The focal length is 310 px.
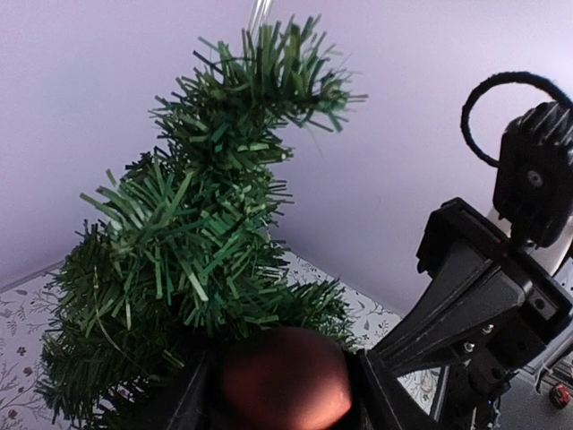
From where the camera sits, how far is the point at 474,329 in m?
0.110

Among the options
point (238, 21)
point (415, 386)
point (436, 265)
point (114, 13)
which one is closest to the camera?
point (415, 386)

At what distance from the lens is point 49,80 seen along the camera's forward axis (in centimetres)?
35.0

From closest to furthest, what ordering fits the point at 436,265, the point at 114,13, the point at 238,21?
the point at 436,265
the point at 114,13
the point at 238,21

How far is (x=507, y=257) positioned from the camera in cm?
12.4

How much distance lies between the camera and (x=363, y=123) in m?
0.621

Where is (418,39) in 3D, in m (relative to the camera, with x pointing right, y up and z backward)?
(0.268, 0.340, -0.502)

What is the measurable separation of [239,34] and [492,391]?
2.945 feet

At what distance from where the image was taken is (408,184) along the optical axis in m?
0.605

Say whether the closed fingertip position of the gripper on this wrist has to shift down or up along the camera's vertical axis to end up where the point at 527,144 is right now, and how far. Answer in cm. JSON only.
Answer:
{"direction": "up", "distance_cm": 7.4}

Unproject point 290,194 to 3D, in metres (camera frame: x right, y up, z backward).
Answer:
(0.017, 0.040, -0.768)

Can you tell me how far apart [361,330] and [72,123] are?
26.34 inches

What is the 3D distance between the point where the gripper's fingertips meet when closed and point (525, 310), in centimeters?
12.5

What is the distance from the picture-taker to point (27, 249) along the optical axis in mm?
430

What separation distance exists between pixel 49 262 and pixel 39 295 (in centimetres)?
9.5

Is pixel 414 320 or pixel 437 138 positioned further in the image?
pixel 437 138

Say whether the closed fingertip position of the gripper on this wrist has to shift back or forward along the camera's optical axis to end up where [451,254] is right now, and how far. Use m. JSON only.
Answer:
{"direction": "forward", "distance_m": 0.040}

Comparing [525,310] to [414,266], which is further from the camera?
[414,266]

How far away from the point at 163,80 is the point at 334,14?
394 mm

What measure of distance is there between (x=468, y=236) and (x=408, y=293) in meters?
0.602

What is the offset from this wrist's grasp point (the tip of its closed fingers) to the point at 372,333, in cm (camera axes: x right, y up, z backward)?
(18.2, -19.9, -47.9)

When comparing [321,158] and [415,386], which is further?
[321,158]

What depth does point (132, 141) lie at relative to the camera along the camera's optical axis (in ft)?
1.825

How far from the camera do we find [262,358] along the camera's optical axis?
71 millimetres

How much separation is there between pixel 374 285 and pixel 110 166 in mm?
655

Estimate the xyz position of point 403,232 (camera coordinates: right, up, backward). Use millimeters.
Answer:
(265, -48, -641)

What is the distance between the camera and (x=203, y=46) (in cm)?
58.3
